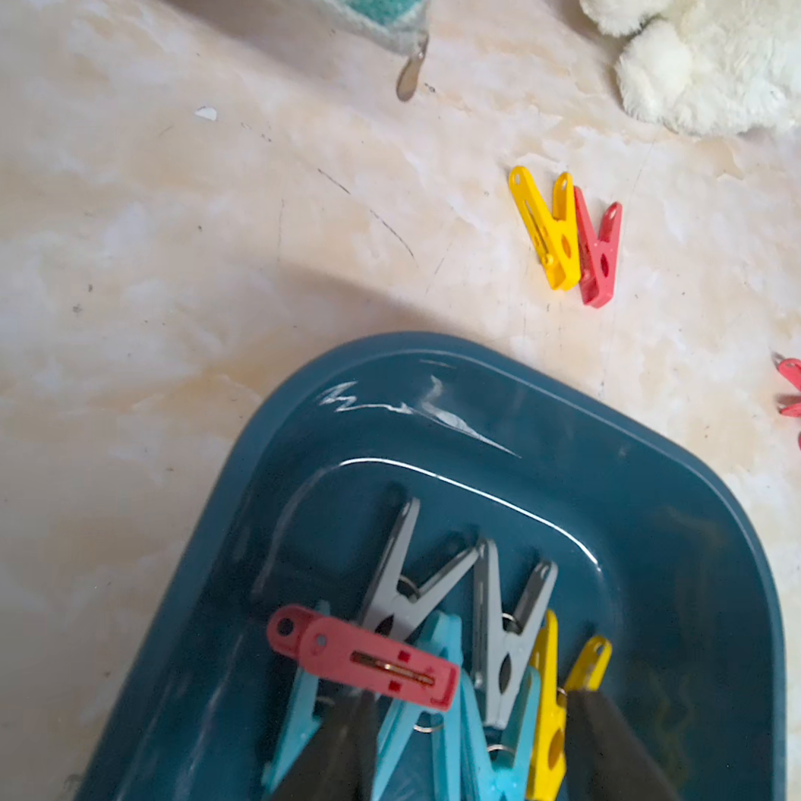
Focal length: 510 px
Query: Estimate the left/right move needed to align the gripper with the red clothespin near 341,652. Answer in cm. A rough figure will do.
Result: Left by 3 centimetres
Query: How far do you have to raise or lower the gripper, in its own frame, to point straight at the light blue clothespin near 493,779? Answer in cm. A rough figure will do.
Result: Down by 7 centimetres
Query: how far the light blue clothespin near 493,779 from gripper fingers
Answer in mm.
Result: 81 millimetres
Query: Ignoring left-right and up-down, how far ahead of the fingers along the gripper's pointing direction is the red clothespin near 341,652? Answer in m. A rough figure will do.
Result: 0.03 metres
